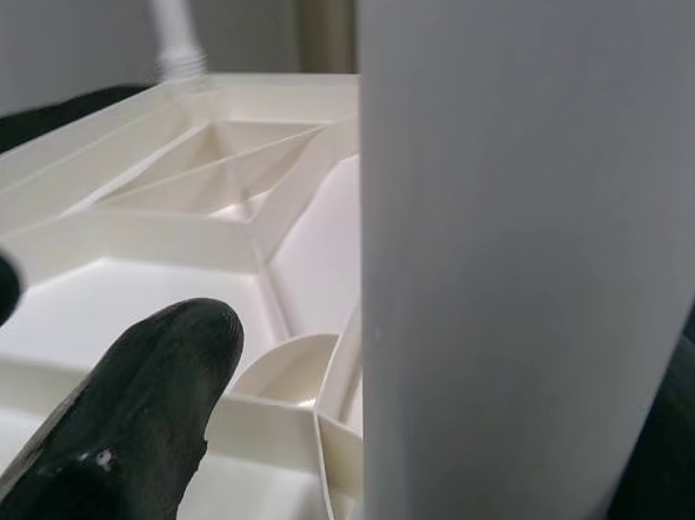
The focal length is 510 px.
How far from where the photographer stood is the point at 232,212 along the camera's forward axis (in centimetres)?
29.5

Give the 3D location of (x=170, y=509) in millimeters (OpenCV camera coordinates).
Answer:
(-24, 33, 67)

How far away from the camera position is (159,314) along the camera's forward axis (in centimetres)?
8.4

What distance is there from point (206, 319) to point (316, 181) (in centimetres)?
23.6

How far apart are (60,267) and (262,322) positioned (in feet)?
0.378

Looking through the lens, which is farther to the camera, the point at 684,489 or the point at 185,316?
the point at 185,316

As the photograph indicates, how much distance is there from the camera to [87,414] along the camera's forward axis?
0.061 m

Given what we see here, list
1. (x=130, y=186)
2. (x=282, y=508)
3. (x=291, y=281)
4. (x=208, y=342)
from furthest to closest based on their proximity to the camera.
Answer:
(x=130, y=186) → (x=291, y=281) → (x=282, y=508) → (x=208, y=342)

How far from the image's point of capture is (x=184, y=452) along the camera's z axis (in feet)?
0.229

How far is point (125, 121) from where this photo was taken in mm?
392

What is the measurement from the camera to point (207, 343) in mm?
82

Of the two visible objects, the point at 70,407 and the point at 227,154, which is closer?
the point at 70,407

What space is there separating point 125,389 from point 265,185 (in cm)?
26.4

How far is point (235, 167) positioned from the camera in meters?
0.326

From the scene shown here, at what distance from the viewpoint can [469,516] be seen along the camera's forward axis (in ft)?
0.192

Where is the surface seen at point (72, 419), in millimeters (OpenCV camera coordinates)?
(-33, 19, 60)

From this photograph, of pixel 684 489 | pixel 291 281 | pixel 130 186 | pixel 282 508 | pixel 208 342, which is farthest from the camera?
pixel 130 186

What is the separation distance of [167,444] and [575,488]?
50 millimetres

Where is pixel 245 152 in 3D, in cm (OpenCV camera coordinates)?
(-6.9, -7.2, 34.0)

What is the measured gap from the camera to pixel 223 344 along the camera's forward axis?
0.087 metres

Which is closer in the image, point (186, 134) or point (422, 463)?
point (422, 463)

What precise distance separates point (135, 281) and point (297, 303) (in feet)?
0.278

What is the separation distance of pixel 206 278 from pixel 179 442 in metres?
0.178
